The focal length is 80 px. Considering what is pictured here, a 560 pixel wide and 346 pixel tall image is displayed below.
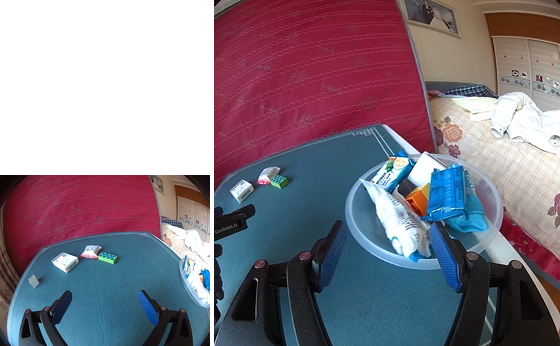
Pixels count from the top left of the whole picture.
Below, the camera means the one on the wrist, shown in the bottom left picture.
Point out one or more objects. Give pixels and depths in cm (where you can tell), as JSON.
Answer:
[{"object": "red mattress", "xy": [79, 207], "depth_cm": 44.9}, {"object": "green studded block", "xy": [107, 258], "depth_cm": 26.1}, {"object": "bowl", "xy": [184, 277]}, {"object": "small grey cube", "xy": [34, 281]}, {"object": "teal table", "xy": [105, 286], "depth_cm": 19.9}, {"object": "white barcode box", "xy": [65, 262], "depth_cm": 25.4}]

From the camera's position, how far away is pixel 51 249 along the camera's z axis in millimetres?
391

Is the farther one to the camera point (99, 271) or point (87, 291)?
point (99, 271)

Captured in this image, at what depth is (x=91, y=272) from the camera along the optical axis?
24.1 cm

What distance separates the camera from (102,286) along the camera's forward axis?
20.1 centimetres

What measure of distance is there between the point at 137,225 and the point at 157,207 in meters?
0.370

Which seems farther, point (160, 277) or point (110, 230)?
point (110, 230)

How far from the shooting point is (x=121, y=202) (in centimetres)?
48.1

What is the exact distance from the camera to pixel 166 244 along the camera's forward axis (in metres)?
0.354

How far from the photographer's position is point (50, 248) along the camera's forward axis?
40.9cm

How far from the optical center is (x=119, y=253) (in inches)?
12.01

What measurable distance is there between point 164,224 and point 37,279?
1417 millimetres

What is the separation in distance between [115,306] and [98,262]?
0.158m

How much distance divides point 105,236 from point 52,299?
1.306ft

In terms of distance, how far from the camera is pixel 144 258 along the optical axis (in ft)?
0.900

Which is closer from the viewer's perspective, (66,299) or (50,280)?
(66,299)

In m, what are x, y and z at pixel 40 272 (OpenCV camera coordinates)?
(-0.267, 0.022, 0.254)

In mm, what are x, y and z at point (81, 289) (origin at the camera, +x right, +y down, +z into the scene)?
(-62, 56, 197)
